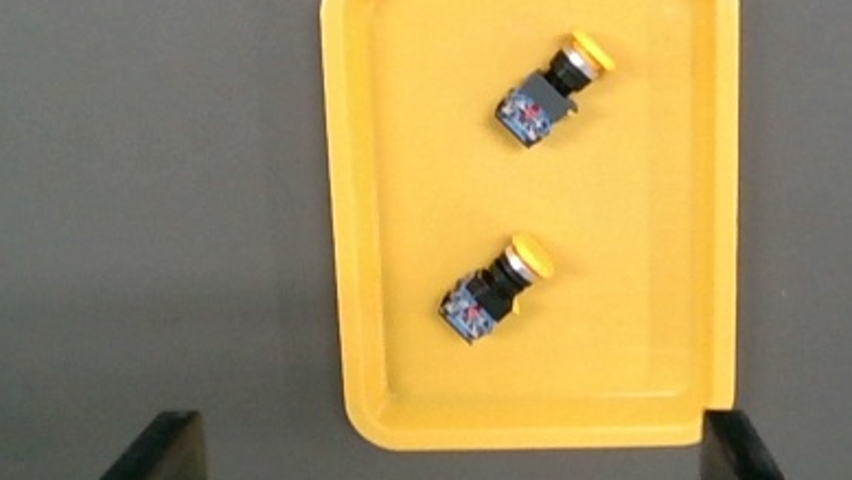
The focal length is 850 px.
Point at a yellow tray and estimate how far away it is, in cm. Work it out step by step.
Pixel: (614, 351)
Opposite edges: (334, 202), (735, 195)
Size in the image = √((735 − 334)² + (202 − 195)²) = 401 px
Physical size ≈ 26.5 cm
Distance from the camera = focal length × physical size / size in the image = 850 × 26.5 / 401 = 56.2 cm
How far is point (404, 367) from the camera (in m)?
0.601
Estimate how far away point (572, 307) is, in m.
0.592
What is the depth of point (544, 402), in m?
0.599
